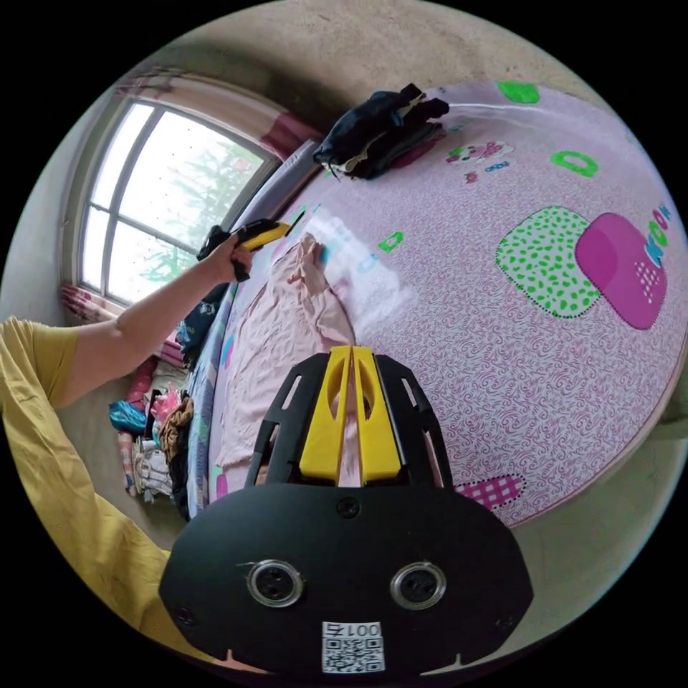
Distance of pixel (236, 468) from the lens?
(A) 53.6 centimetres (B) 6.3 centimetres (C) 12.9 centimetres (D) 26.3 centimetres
(A)
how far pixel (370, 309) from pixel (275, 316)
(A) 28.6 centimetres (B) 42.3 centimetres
(B)
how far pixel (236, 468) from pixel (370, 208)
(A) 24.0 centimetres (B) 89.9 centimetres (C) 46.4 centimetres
(B)
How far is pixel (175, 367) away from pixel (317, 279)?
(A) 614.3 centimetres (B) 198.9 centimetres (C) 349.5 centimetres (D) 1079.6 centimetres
(C)
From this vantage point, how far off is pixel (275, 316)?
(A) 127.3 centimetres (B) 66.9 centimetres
(B)
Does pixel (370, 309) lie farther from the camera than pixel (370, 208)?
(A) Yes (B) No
(B)
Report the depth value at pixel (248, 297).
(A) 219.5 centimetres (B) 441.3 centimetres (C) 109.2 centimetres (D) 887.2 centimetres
(C)
